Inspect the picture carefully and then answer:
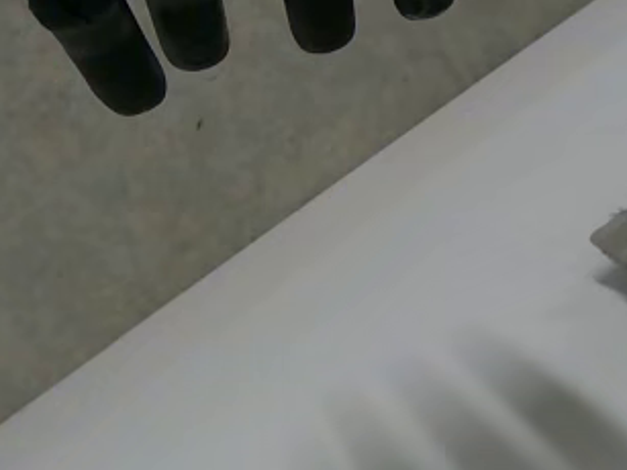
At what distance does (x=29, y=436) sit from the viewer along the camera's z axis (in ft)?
1.92

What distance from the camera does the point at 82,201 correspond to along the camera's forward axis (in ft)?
2.14

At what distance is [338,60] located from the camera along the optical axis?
2.196 ft

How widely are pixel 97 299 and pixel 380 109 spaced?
0.28 meters

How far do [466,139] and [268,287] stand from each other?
17.3 centimetres

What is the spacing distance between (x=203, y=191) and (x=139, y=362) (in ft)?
0.53

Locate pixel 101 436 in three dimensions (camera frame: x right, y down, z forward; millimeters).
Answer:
(-123, 118, 483)

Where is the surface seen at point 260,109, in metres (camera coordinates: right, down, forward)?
(-0.040, -0.098, 0.665)

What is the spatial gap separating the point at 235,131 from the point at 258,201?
0.06 m

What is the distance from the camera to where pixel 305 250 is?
0.57 m

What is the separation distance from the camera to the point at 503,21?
689mm

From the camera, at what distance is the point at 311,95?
2.201 ft

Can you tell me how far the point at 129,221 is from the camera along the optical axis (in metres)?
0.66

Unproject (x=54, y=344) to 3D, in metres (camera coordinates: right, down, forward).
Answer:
(-0.202, 0.088, 0.667)

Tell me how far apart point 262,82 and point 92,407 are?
28.1 centimetres

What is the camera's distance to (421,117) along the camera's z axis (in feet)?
2.26

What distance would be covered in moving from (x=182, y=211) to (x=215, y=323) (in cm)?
15.1

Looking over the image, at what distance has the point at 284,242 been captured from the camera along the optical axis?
0.62m
